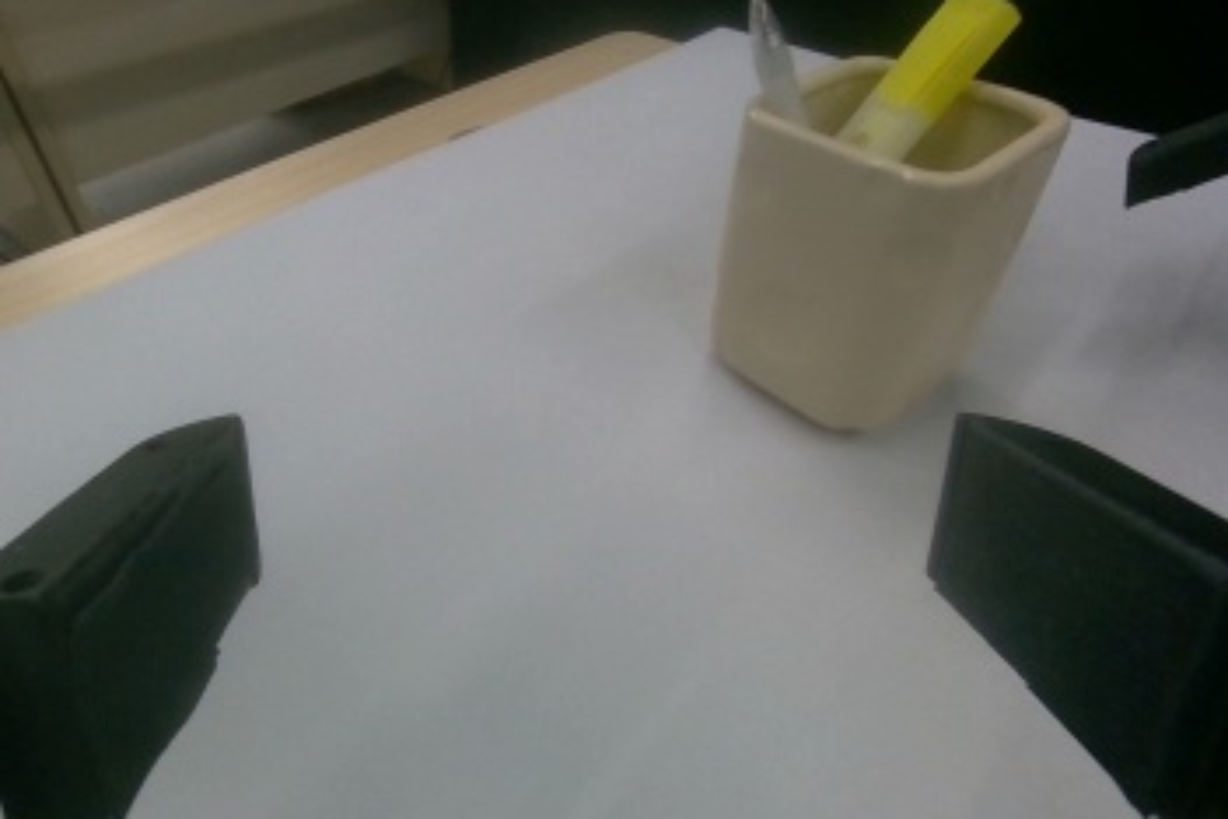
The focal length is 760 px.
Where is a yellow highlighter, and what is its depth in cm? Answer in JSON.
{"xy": [974, 22], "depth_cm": 24.4}
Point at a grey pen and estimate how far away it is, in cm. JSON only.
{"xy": [767, 40], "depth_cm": 23.6}
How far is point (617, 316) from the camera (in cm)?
34.4
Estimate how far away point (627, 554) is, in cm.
25.2
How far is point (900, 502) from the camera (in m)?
0.265
